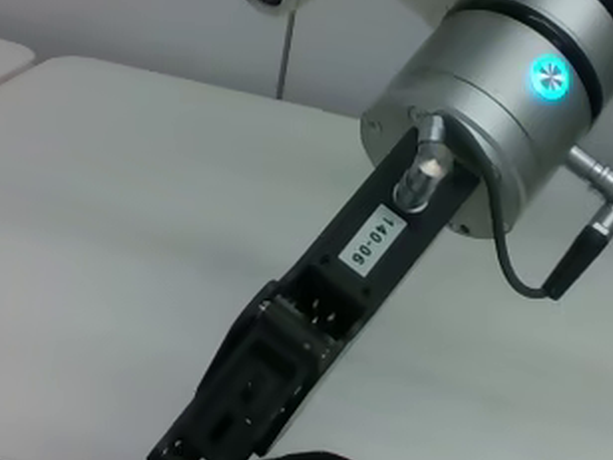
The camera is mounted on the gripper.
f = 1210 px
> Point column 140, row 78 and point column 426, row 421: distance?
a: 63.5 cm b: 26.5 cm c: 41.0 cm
c
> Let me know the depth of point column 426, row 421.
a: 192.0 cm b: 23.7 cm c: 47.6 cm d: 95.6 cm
c
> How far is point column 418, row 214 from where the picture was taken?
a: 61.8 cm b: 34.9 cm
b
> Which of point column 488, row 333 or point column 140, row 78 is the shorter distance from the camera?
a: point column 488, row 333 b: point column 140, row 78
a
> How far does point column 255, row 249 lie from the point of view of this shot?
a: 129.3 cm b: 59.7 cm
b
